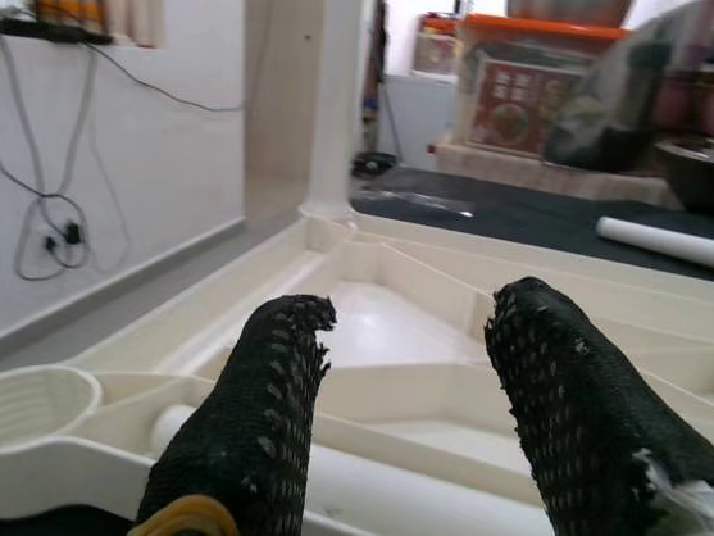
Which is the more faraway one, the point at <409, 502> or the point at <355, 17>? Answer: point at <355, 17>
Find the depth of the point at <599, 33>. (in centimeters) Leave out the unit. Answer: 94.7
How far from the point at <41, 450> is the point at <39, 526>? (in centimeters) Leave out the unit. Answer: 3.0
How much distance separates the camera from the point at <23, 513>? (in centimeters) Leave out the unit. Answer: 16.5
